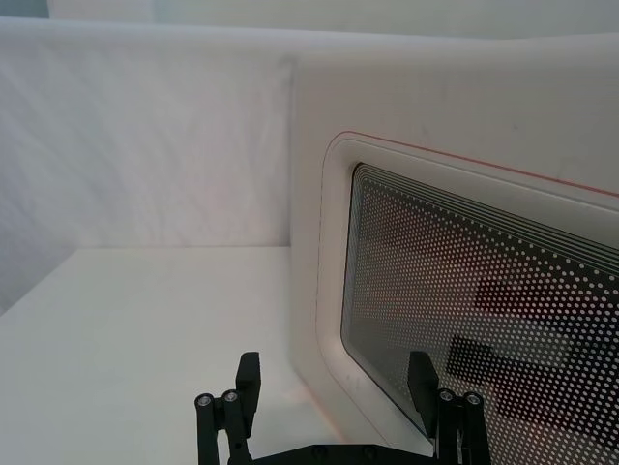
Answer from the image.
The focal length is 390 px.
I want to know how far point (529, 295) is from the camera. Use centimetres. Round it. 14 centimetres
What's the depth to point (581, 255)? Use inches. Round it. 5 inches
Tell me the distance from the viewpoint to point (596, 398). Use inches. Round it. 5 inches
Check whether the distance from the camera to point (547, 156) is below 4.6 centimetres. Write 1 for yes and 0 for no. 0
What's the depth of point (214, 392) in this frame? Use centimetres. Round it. 34 centimetres
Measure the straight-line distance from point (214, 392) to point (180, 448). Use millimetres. 54 millimetres
